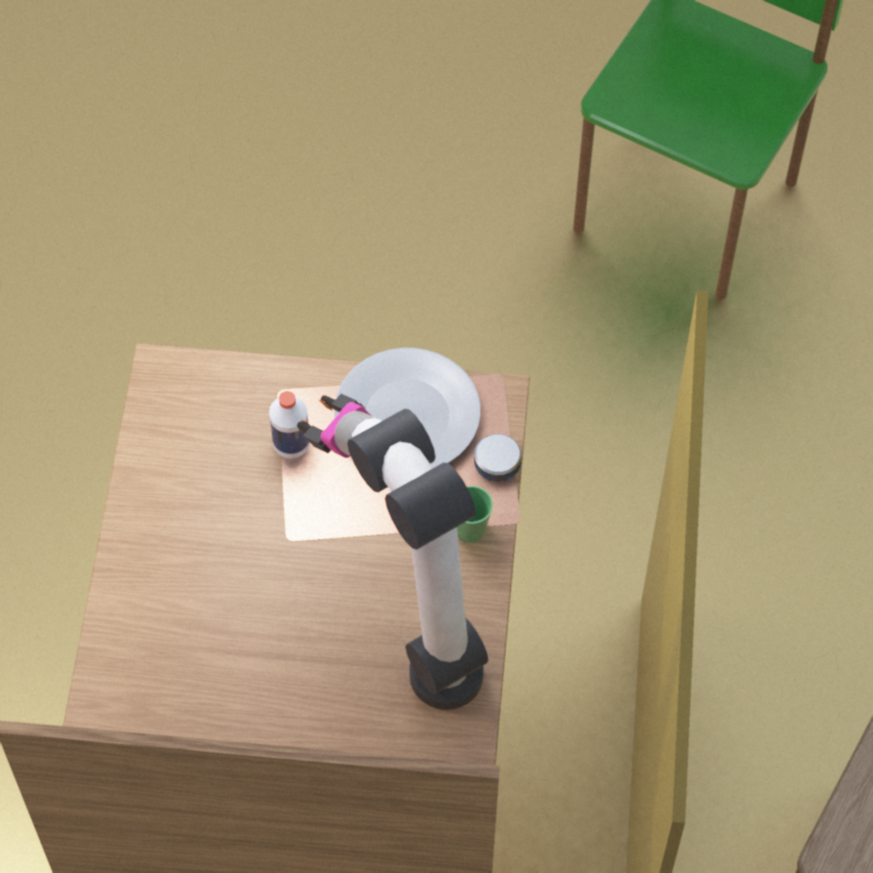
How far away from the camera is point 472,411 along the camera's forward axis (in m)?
4.240

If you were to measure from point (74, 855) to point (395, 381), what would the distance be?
3.392 ft

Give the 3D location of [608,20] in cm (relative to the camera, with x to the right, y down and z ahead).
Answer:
(43.5, -105.5, 589.9)

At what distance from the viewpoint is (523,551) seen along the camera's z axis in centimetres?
512.7

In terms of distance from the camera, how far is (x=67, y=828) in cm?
381.6

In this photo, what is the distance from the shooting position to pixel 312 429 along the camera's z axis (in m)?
3.847

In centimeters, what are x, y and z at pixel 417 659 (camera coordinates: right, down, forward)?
(-3.1, 37.2, 388.5)

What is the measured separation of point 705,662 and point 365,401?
1.154 meters

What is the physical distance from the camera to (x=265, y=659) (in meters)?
4.009

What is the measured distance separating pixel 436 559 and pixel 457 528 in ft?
1.560

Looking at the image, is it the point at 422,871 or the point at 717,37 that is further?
the point at 717,37

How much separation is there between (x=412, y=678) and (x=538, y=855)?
96.3cm

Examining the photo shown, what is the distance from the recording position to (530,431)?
5.283 m

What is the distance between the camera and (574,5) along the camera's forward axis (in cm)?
592.4

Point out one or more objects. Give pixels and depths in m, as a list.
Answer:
- can [498,457]: 4.173 m

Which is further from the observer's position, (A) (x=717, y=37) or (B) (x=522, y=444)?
(A) (x=717, y=37)

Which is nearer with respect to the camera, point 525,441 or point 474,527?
point 474,527

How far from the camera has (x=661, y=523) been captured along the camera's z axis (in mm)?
4537
